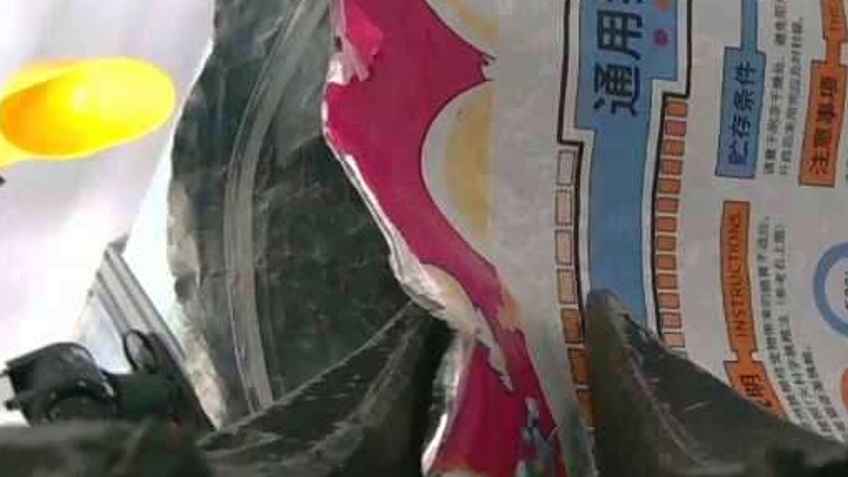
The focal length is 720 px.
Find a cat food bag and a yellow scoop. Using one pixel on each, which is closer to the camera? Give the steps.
Cat food bag: at (715, 93), depth ~ 16.2 cm
Yellow scoop: at (78, 105), depth ~ 41.1 cm
Depths: 16.2 < 41.1
Answer: cat food bag
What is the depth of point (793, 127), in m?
0.170
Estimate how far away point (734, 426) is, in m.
0.078
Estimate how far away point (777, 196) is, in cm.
16.9
